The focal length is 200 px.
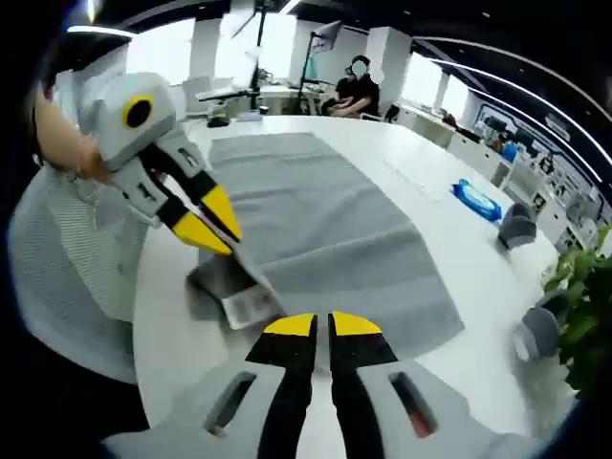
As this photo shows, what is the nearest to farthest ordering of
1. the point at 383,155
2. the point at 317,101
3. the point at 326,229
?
the point at 326,229, the point at 383,155, the point at 317,101

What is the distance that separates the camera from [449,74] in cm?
385.7

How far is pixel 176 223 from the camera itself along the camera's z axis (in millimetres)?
132

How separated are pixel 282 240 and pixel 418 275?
195mm

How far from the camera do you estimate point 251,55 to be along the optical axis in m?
0.735

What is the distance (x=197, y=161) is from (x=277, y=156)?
0.342 m

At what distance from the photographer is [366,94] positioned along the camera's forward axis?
1.868 metres

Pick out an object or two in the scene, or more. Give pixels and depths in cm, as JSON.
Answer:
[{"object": "label", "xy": [251, 306], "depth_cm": 17.2}, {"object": "white table", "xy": [469, 287], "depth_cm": 23.9}]

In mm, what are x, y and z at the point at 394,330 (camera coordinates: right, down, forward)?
(86, 119, 189)

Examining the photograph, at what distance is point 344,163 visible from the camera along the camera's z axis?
48.8 cm

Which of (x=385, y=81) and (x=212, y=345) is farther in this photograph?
(x=385, y=81)

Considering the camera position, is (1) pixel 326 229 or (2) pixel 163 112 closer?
(2) pixel 163 112

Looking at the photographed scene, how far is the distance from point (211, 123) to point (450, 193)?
854mm

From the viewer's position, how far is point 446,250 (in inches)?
11.67

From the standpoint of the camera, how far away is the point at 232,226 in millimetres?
156

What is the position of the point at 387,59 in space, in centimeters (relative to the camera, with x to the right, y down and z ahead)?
(151.2, -347.2, 306.5)

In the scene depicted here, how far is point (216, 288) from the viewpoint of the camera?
174mm

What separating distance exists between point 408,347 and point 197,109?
328.8 centimetres
